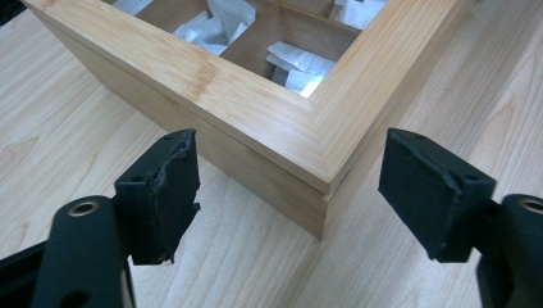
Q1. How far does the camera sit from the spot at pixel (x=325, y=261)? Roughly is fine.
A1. About 0.16 meters.

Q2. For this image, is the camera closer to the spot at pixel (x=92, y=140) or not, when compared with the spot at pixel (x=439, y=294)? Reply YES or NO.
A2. NO.

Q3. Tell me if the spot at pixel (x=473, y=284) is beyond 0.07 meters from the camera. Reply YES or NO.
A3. YES.

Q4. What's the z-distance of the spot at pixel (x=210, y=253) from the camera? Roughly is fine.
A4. About 0.17 meters.

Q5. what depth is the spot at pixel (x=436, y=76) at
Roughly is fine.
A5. About 0.21 meters.

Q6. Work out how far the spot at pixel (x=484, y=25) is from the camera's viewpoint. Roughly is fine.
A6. About 0.22 meters.

